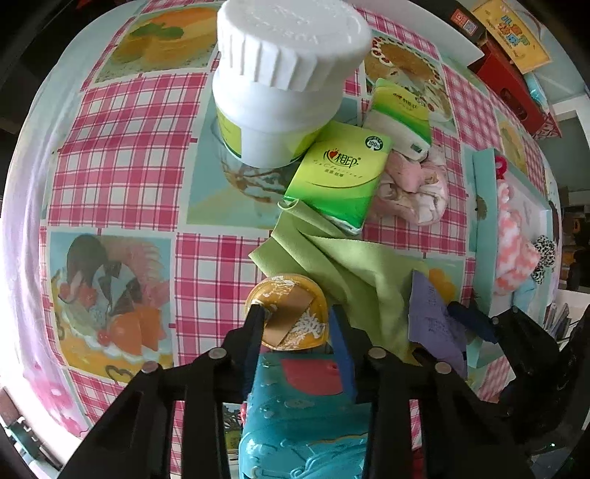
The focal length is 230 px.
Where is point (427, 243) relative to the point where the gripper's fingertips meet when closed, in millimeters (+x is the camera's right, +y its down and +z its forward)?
(98, -42, 14)

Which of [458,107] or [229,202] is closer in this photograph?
[229,202]

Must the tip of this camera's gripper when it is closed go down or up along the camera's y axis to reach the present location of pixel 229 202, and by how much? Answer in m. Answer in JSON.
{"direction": "up", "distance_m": 0.064}

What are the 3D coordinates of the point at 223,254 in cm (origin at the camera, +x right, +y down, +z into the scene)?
(-4.0, 0.1, 12.3)

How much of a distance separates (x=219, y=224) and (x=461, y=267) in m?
0.190

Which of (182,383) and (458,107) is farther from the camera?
(458,107)

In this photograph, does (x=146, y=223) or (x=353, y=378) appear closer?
(x=353, y=378)

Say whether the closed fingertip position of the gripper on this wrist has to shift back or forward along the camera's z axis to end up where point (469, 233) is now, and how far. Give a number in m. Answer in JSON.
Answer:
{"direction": "forward", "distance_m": 0.025}

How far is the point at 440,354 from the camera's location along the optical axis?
119mm

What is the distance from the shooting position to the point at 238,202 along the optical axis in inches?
4.90

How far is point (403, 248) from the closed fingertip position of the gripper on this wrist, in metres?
0.084

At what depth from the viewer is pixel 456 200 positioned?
15.1cm

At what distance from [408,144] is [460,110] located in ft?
0.366

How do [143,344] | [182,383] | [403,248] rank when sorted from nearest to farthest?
[182,383] < [143,344] < [403,248]

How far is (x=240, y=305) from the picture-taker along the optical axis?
4.97 inches

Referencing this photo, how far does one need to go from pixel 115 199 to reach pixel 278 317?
124mm

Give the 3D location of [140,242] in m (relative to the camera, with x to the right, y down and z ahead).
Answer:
(-0.091, -0.006, 0.111)

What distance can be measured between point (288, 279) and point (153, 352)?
99mm

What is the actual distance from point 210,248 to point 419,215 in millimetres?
137

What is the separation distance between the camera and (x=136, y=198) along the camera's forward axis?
11.0cm

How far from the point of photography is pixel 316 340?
0.406 feet

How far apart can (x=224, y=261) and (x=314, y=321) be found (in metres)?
0.061

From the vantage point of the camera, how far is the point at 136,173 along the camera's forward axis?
10.9 cm

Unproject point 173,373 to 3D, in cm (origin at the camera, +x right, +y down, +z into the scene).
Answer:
(-4.5, 4.5, 6.7)

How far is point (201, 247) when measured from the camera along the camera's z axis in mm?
120

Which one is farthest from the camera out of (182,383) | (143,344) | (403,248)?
(403,248)

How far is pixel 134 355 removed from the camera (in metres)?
0.110
